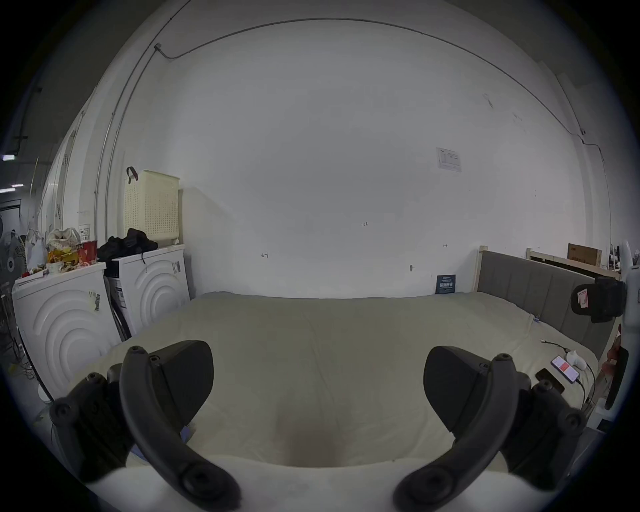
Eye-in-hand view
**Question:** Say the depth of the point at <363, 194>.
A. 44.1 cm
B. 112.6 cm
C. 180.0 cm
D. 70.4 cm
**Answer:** B

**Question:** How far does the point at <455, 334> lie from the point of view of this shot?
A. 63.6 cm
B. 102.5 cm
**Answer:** A

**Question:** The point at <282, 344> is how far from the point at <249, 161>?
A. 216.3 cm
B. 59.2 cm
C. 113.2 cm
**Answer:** C

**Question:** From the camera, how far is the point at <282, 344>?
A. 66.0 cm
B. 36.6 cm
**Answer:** A

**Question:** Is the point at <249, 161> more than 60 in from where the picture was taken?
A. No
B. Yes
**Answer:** A

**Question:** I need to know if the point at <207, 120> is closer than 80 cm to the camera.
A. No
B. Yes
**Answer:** A

